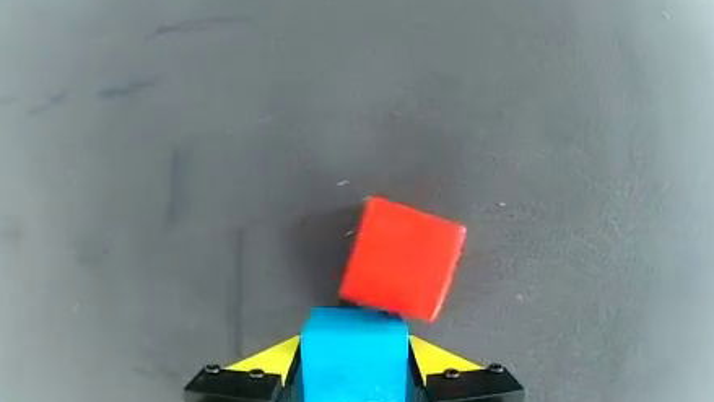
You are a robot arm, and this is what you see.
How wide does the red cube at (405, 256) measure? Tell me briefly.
To grasp the red cube at (405, 256), the gripper must open about 30 mm.
